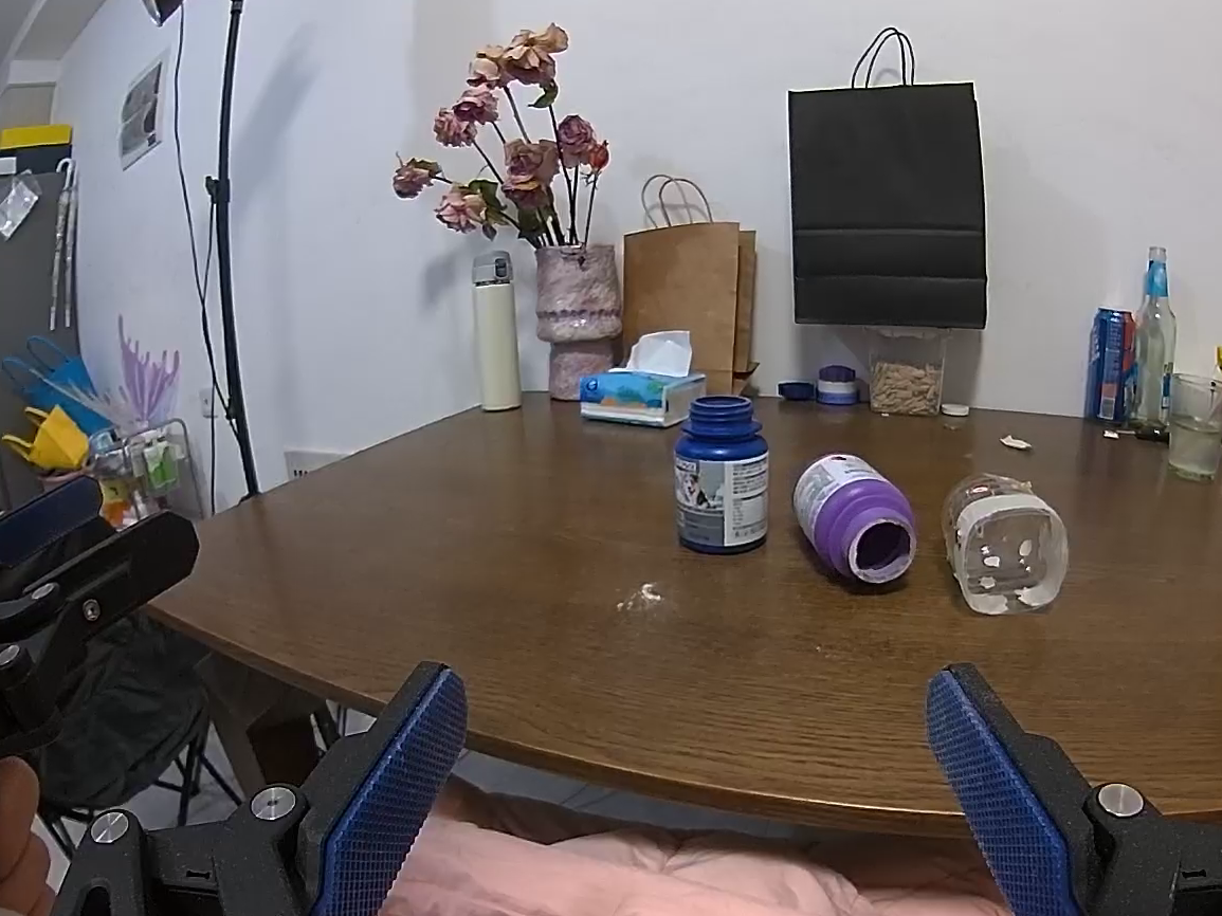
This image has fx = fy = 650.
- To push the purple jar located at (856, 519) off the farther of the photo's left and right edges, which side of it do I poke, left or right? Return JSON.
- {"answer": "right"}
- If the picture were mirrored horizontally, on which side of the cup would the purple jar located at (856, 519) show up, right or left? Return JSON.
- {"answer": "right"}
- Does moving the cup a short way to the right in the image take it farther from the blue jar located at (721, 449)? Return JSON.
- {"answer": "yes"}
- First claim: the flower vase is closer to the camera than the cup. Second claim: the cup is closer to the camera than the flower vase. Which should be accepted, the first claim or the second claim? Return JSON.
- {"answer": "the second claim"}
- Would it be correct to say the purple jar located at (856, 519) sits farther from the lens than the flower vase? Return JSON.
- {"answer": "no"}
